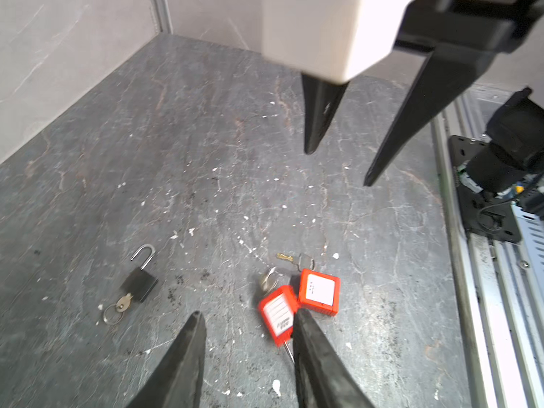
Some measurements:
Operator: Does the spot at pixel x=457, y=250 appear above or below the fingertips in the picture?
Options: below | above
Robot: above
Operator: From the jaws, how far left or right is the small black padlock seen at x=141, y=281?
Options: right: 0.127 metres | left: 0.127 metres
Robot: left: 0.127 metres
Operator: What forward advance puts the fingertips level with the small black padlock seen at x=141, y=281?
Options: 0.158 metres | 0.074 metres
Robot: 0.158 metres
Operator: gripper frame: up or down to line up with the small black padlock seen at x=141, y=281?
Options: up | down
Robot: down
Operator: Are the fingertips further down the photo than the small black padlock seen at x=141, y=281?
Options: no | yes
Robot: yes
